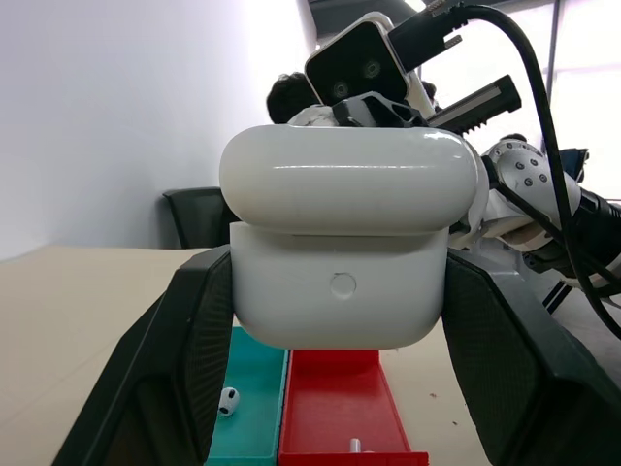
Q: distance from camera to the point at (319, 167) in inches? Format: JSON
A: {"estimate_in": 3.0}
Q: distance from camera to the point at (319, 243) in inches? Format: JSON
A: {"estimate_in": 3.4}
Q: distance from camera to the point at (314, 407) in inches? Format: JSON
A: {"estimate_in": 12.4}
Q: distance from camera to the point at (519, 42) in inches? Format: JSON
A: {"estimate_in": 6.2}
